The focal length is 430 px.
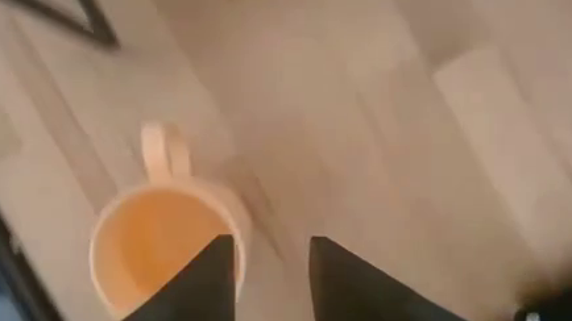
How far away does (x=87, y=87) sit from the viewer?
310 millimetres

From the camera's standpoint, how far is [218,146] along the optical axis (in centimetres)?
31.2

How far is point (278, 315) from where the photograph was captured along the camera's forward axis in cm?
31.9

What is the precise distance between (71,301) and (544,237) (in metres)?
0.35

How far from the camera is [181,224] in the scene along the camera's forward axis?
309 millimetres

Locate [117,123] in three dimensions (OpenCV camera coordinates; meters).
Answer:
(-0.126, -0.028, 0.311)

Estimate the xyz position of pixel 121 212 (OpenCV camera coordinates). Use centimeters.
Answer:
(-9.5, 3.0, 23.9)

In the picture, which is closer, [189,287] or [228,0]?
[189,287]

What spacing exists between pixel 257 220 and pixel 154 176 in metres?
0.10

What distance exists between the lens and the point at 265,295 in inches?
12.51

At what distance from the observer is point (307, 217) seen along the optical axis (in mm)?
315

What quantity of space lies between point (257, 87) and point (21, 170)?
19.5 centimetres

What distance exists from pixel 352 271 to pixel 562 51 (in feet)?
0.98

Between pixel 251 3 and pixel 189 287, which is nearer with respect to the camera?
pixel 189 287

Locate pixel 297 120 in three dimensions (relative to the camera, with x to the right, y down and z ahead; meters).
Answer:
(0.007, -0.028, 0.311)

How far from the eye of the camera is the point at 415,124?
0.31m

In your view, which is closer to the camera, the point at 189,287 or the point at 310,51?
the point at 189,287

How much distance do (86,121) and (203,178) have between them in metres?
0.10

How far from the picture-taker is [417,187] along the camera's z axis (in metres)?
0.31

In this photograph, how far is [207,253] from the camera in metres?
0.09

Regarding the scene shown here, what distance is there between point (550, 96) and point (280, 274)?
0.22 metres
